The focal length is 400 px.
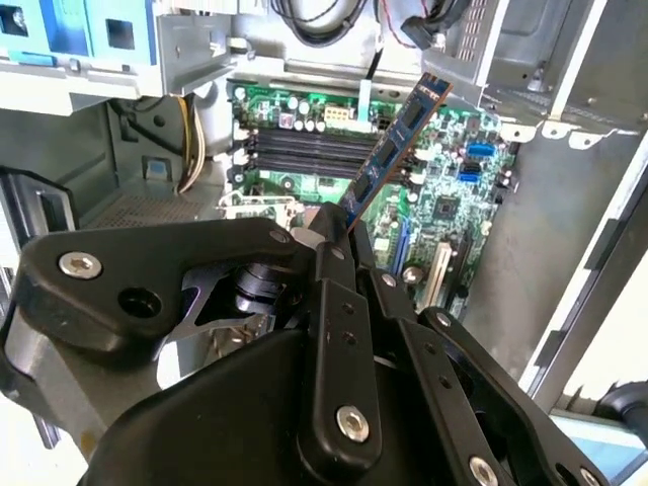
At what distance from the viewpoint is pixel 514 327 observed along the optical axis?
329mm

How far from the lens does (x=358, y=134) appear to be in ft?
1.10

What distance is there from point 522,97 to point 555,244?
106 millimetres

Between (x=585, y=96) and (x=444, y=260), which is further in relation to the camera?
(x=444, y=260)

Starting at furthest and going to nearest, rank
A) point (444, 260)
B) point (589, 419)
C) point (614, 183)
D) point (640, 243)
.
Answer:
point (589, 419), point (444, 260), point (614, 183), point (640, 243)

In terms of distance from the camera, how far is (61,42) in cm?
16.9

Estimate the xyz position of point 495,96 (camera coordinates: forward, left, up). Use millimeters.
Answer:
(261, -113, 96)

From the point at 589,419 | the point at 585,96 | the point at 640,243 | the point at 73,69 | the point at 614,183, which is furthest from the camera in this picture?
the point at 589,419

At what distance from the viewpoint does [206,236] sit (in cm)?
9.5

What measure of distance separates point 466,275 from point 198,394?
379mm

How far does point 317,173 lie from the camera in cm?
34.9

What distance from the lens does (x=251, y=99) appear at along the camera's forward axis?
1.062ft

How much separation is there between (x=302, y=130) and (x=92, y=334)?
0.944 ft

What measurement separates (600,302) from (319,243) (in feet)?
0.63

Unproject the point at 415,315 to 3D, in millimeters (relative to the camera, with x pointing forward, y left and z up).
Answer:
(113, -26, -21)

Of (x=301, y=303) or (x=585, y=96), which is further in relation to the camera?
(x=585, y=96)

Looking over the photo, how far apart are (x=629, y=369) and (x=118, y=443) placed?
24.34 inches

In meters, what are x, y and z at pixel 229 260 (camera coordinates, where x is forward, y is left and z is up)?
(0.094, 0.022, -0.004)

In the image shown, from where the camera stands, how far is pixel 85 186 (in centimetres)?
31.1

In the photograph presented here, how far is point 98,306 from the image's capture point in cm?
6.6

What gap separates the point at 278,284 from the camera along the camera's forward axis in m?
0.11

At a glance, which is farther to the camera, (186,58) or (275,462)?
(186,58)

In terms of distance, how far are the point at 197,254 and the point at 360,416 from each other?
0.05m
